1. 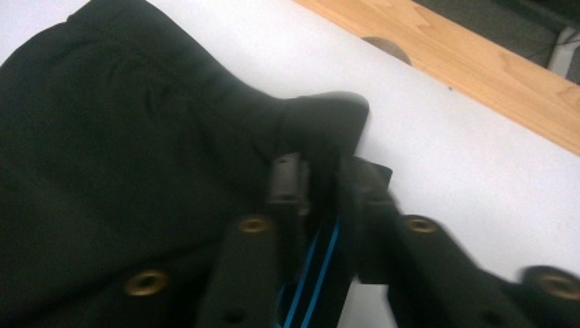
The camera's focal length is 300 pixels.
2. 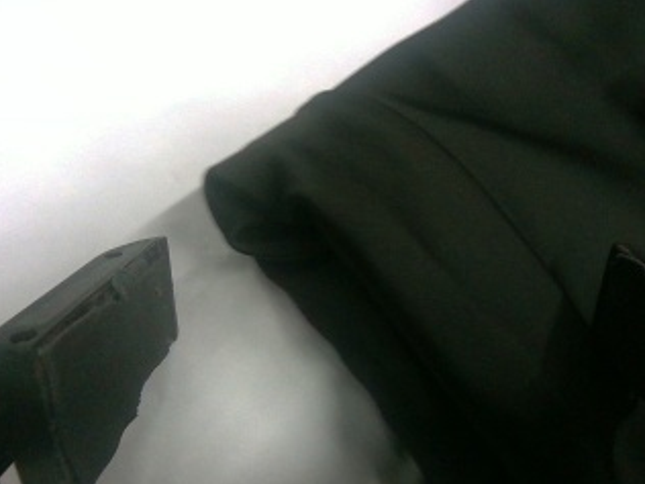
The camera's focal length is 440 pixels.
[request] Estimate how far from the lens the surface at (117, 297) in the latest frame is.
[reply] Around 7 cm
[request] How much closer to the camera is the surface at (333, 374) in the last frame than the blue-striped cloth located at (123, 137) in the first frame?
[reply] 3 cm
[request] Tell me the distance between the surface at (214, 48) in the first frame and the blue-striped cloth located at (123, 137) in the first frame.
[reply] Around 8 cm
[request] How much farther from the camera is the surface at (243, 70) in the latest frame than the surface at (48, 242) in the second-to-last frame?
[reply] 3 cm
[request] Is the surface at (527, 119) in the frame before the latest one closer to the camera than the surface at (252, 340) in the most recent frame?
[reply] Nope
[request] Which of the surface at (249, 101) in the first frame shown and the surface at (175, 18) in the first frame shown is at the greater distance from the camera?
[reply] The surface at (175, 18) in the first frame shown
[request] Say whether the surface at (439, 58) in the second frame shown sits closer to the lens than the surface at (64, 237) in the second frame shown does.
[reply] Nope
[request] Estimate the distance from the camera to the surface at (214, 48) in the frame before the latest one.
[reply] Around 17 cm
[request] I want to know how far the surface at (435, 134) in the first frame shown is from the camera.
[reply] Around 17 cm
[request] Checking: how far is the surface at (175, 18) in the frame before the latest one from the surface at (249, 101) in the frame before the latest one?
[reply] Around 8 cm
